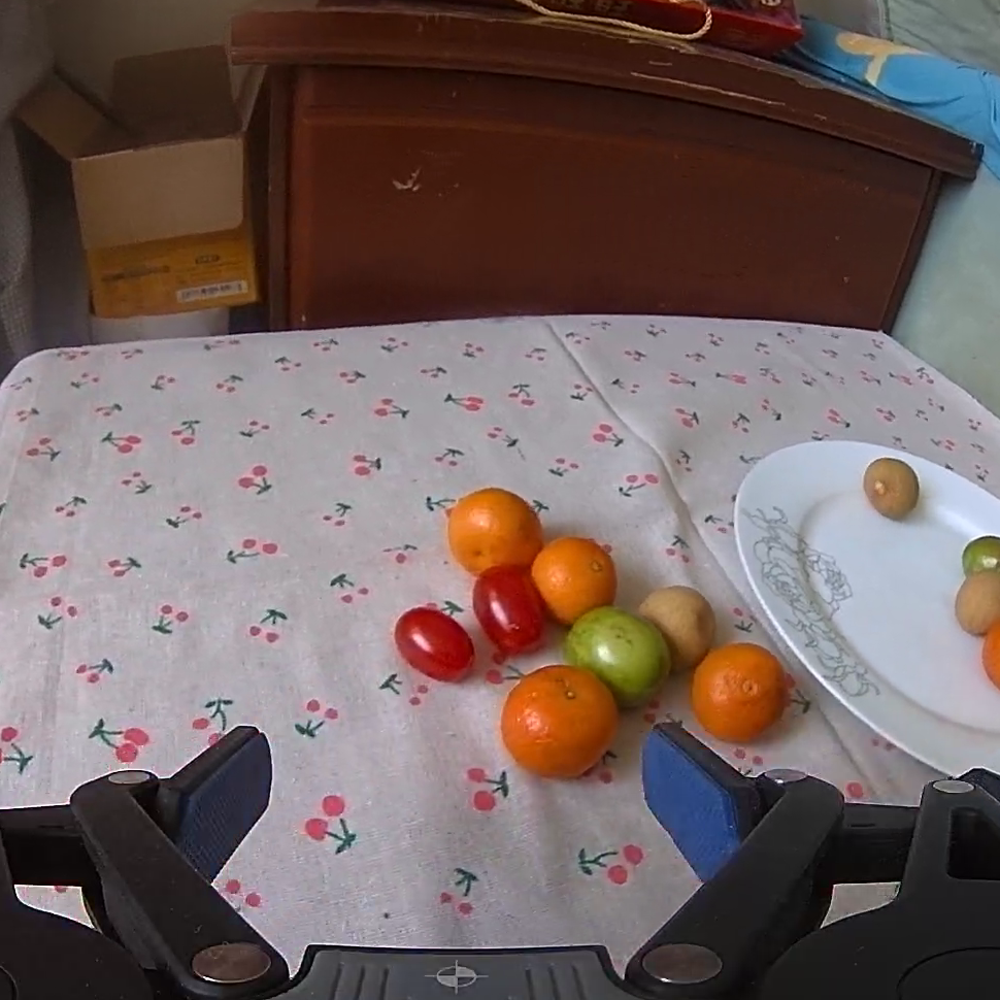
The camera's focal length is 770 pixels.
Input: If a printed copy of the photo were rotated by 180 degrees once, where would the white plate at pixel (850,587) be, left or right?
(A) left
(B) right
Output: A
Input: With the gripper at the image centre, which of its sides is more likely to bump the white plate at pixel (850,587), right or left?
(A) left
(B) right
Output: B
